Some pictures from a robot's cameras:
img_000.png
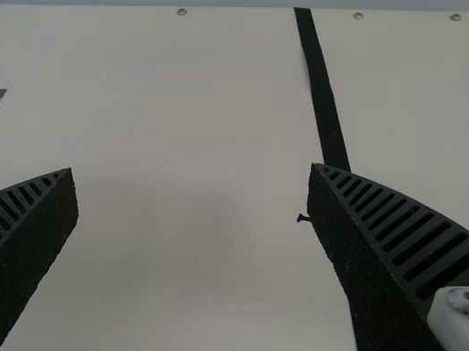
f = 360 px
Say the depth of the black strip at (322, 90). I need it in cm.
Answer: 41.8 cm
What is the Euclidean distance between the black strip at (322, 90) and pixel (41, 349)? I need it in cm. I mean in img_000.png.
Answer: 37.1 cm
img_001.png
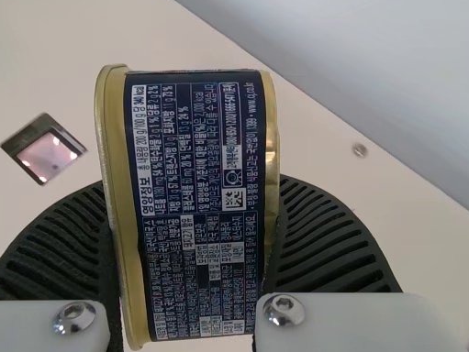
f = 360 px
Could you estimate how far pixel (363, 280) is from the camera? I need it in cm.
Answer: 7.9 cm
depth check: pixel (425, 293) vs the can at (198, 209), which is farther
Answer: pixel (425, 293)
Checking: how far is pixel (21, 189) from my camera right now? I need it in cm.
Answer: 31.2 cm
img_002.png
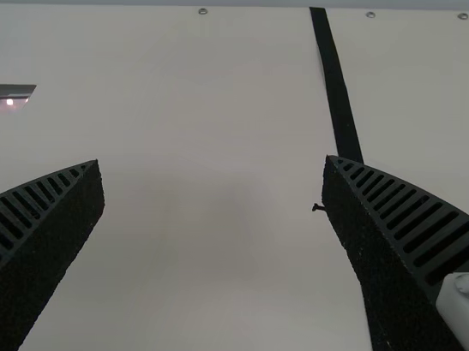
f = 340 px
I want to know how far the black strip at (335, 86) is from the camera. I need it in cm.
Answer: 40.9 cm
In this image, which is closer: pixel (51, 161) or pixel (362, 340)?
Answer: pixel (362, 340)
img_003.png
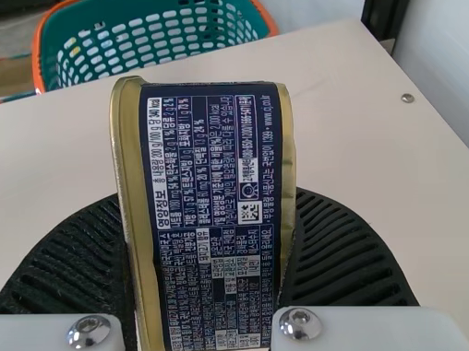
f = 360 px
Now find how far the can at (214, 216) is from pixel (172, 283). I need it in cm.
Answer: 2.3 cm
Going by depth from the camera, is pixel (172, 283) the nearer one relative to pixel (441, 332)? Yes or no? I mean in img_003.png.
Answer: no
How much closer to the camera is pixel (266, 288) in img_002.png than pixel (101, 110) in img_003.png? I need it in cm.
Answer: 19.5 cm
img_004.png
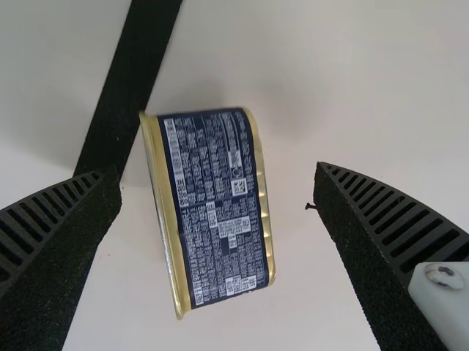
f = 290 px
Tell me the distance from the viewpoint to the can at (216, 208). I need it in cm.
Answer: 12.3 cm
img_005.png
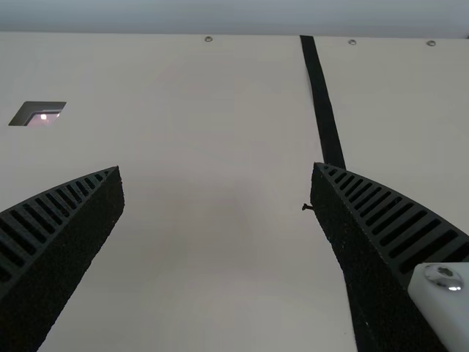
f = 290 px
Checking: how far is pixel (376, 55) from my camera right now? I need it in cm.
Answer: 48.3 cm
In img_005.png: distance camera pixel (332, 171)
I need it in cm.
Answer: 11.0 cm
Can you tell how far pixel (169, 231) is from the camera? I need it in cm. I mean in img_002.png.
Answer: 29.7 cm
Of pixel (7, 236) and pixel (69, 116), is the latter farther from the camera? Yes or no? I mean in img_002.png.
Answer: yes
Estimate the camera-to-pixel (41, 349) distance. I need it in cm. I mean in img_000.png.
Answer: 23.8 cm
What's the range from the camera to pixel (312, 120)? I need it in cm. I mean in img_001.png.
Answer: 37.7 cm
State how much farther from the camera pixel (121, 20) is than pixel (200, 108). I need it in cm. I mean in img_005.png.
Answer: 15.4 cm
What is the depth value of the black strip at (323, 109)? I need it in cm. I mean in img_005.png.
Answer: 40.1 cm
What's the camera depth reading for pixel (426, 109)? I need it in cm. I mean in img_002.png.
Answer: 38.5 cm
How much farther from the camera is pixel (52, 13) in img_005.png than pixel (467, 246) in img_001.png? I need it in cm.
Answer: 22.5 cm
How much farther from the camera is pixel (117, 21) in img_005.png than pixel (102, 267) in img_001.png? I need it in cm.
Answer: 48.2 cm
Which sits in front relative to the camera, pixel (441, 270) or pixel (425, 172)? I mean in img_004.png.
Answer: pixel (441, 270)
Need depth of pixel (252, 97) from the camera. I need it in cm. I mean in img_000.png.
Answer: 40.8 cm
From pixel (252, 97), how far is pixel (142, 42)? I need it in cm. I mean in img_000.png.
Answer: 18.0 cm
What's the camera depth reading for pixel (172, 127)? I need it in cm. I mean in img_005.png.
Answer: 38.4 cm
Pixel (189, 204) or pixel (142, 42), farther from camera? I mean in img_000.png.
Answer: pixel (142, 42)
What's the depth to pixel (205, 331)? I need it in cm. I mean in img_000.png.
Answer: 25.2 cm
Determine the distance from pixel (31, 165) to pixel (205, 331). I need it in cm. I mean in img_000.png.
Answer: 23.2 cm
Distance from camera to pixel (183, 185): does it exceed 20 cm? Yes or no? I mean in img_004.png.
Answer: no
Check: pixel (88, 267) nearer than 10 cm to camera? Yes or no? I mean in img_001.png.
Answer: yes
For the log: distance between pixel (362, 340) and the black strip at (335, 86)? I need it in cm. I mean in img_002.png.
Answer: 28.3 cm
